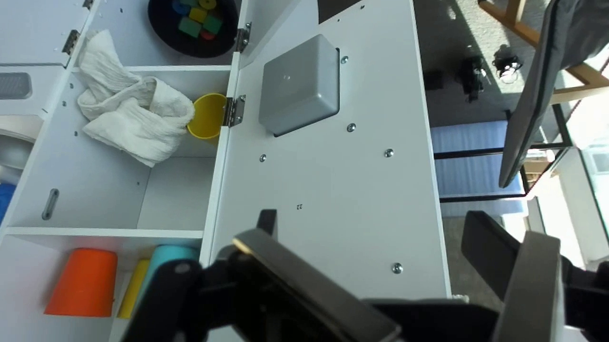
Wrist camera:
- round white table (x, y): no round white table in this image
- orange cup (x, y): (86, 282)
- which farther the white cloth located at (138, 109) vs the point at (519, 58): point at (519, 58)
